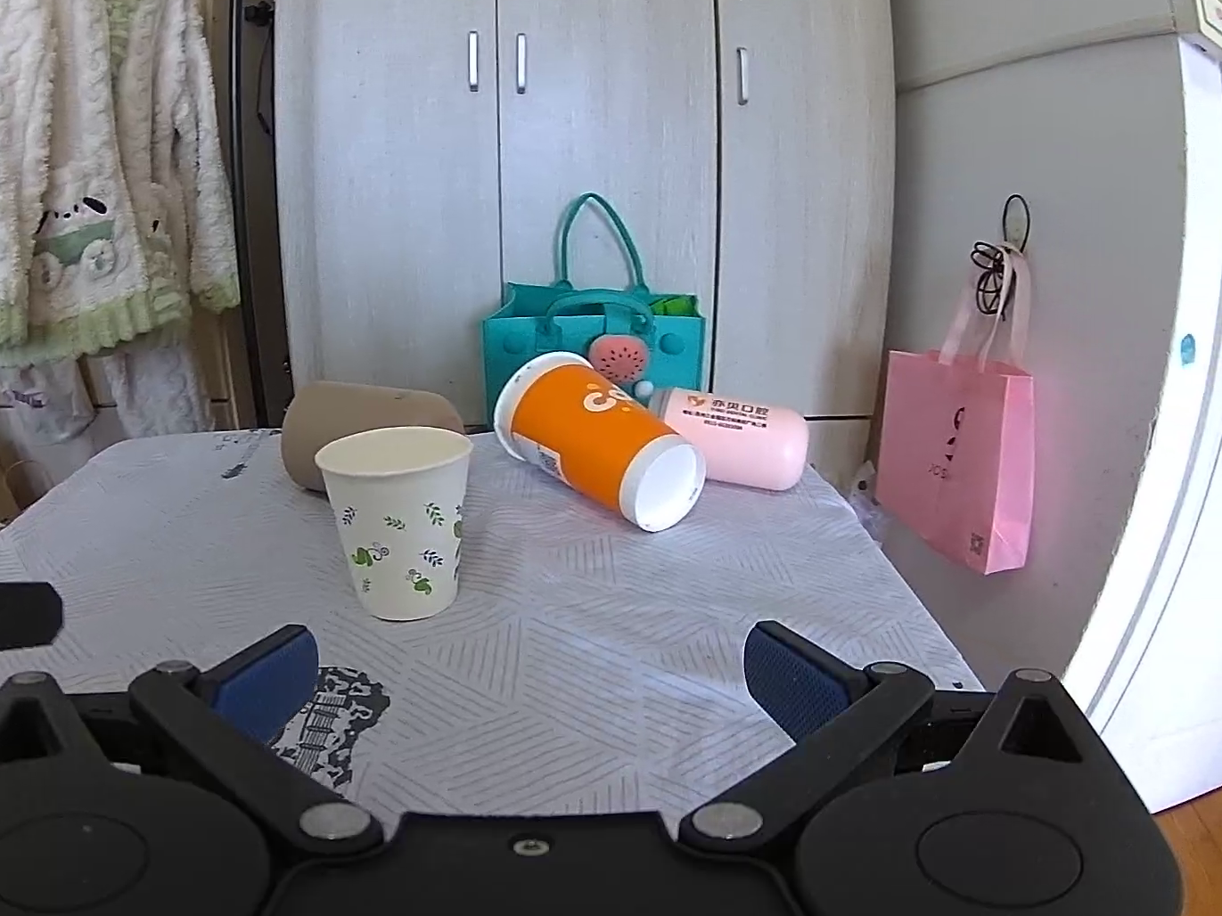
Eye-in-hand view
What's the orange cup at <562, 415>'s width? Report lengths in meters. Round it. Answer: 0.07 meters
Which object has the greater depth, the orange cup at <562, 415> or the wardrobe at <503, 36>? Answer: the wardrobe
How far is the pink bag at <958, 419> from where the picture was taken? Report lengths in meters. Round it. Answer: 0.79 meters
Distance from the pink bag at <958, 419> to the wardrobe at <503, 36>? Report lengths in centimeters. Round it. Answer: 88 centimeters
